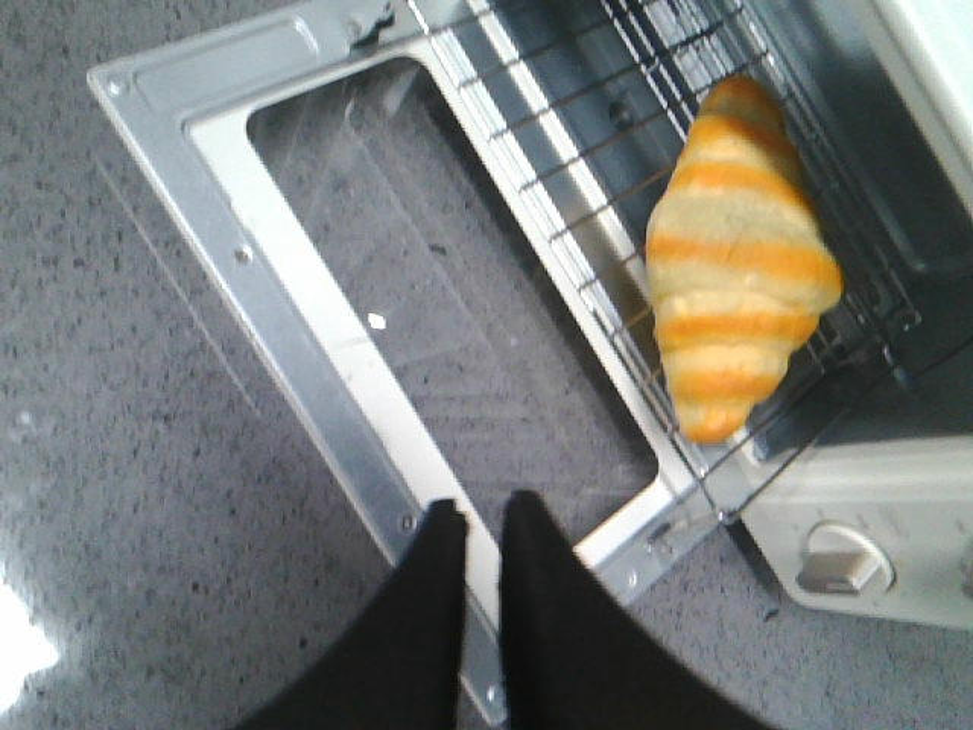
| approx. length of the striped croissant (cm) | 10.7 |
